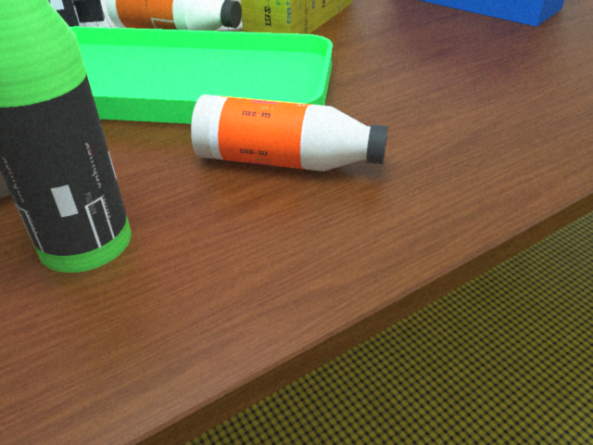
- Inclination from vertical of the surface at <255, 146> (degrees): 5
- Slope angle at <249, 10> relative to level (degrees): 90
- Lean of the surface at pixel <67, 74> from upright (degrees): 0
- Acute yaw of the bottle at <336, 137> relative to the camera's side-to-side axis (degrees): 13
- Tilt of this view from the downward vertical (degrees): 50
